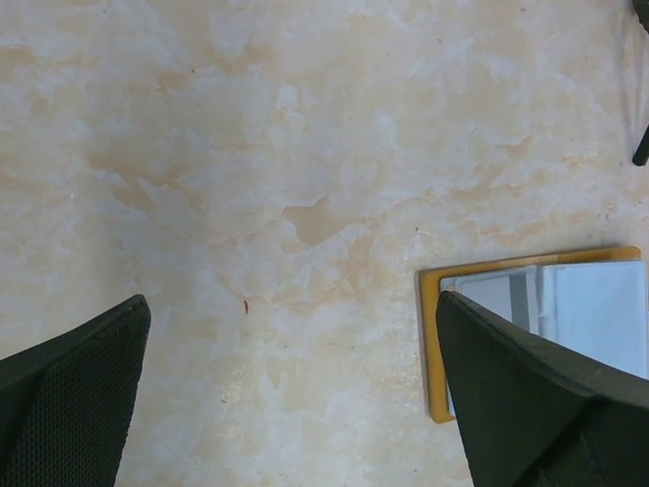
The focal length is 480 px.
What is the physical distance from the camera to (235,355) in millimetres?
302

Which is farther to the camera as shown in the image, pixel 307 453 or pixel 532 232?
pixel 532 232

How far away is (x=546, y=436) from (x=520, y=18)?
0.32 metres

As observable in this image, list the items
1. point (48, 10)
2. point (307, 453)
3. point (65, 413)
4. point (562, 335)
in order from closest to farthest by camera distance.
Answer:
point (65, 413)
point (48, 10)
point (307, 453)
point (562, 335)

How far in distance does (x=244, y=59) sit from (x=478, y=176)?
17.1 centimetres

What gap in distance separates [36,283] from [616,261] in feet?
1.21

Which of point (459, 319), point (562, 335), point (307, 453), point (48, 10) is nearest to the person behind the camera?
point (459, 319)

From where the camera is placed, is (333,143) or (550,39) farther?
(550,39)

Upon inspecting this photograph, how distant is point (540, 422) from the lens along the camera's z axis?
8.9cm

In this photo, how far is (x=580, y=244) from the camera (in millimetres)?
346

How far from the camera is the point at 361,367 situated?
32.0 centimetres

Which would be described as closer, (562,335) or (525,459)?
(525,459)

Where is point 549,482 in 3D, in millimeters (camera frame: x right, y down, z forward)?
(40, 42, 86)

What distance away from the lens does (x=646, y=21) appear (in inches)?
13.00

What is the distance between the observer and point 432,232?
0.32 meters

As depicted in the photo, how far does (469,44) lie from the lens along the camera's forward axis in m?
0.32

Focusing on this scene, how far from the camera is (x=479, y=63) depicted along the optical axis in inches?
12.70

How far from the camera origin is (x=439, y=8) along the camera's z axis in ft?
1.03

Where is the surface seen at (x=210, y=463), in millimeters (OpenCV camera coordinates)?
(-74, 142, 303)

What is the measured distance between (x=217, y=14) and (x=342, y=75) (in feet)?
0.28

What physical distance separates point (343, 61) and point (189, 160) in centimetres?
11.6

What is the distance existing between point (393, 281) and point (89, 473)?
240 millimetres

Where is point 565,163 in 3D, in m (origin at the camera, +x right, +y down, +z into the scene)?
(0.167, -0.055, 0.340)
